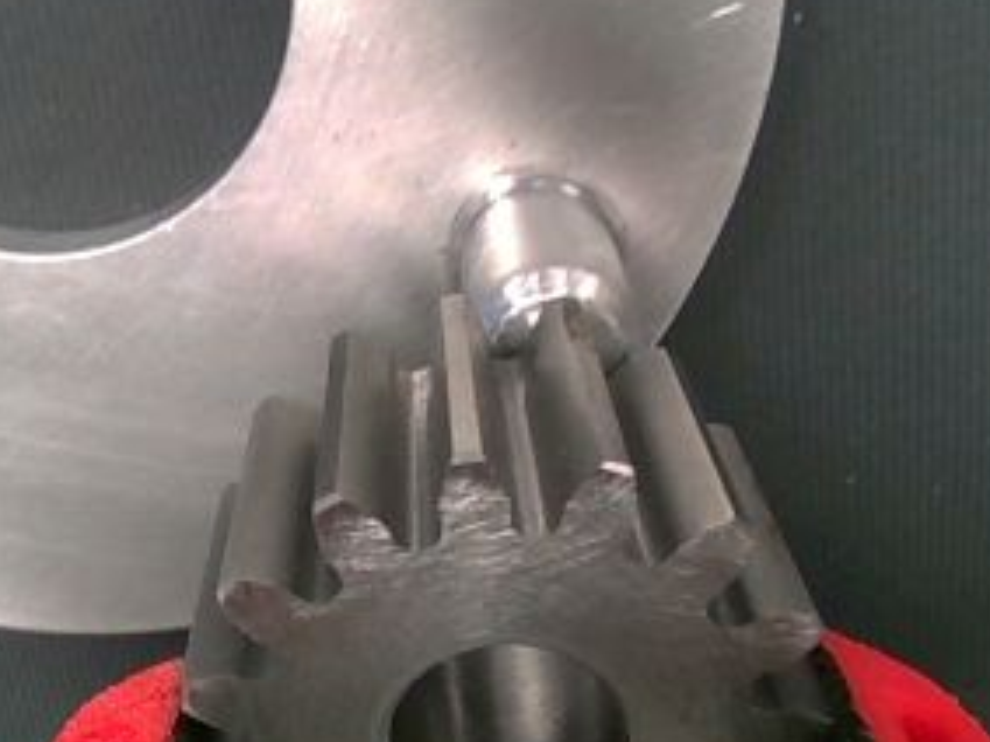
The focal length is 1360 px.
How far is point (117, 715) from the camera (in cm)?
8.6
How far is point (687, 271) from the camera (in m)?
0.13
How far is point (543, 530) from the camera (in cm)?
7.8
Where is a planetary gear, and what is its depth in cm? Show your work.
Location: (505, 624)
Edges: (214, 547), (821, 729)
Size in pixels = √((821 - 214)² + (729 - 547)²) = 634 px
True size ≈ 3.9 cm
Distance = focal length · true size / size in pixels = 1360 · 3.9 / 634 = 8.4 cm
